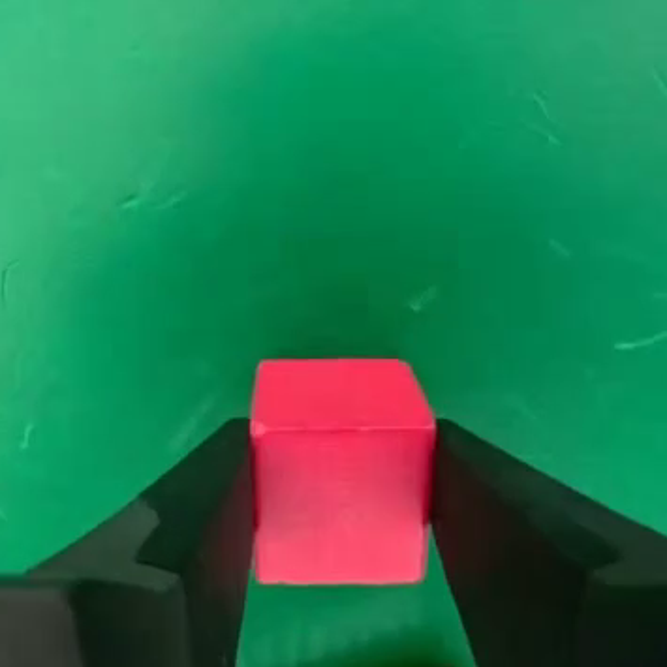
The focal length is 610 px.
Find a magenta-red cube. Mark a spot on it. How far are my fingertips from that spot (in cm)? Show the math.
Where the fingertips would meet: pixel (339, 448), depth ≈ 11.0 cm
Magenta-red cube: pixel (339, 466), depth ≈ 9.3 cm
Forward = object depth − fingertip depth = 9.3 − 11.0 = -1.7 cm
Right of the fingertips ≈ -0.2 cm
Down from the fingertips ≈ 0.0 cm
Distance = √(forward² + right² + down²) = √((-1.7)² + (-0.2)² + 0.0²) = 1.7 cm
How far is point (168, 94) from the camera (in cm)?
10.8
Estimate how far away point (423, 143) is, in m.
0.108
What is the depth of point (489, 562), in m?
0.077
